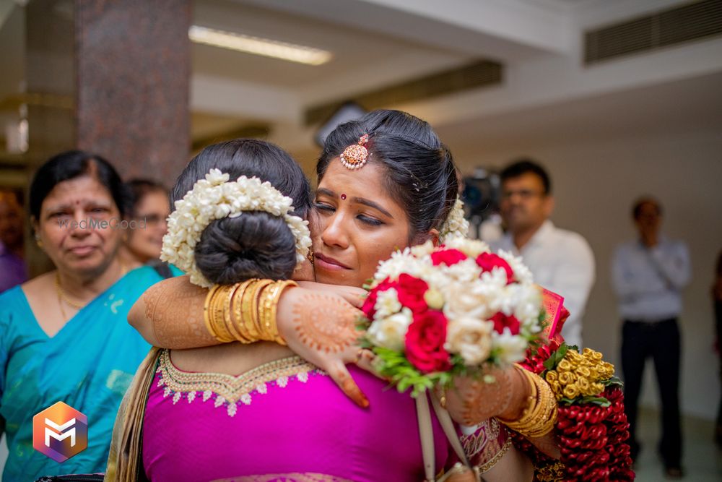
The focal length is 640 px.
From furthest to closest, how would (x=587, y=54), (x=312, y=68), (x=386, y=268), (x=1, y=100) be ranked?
1. (x=312, y=68)
2. (x=587, y=54)
3. (x=1, y=100)
4. (x=386, y=268)

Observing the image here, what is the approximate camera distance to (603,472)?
131cm

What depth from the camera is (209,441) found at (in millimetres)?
1162

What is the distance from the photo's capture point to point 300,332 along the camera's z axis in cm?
111

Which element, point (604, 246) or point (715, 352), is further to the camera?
point (604, 246)

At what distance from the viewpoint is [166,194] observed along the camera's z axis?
3320 millimetres

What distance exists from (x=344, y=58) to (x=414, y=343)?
665 cm

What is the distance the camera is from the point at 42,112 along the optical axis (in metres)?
3.85

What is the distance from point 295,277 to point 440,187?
0.44 metres

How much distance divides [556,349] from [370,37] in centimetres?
552

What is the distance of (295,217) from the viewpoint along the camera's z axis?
123 cm

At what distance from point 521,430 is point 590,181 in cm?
720

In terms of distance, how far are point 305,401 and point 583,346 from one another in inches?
256

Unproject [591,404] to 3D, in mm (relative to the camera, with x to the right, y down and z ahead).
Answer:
(471, 333, 1306)

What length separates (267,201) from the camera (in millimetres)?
1176

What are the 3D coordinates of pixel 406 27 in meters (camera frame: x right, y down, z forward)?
(0.34, -1.62, 4.85)

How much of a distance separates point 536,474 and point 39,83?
368 cm

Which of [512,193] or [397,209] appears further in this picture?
[512,193]

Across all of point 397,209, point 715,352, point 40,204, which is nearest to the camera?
point 397,209

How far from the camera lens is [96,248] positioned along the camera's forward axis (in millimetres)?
2240

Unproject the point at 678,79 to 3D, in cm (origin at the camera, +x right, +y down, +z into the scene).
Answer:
(240, -122, 485)

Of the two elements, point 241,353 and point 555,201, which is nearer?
point 241,353

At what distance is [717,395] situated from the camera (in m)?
6.61
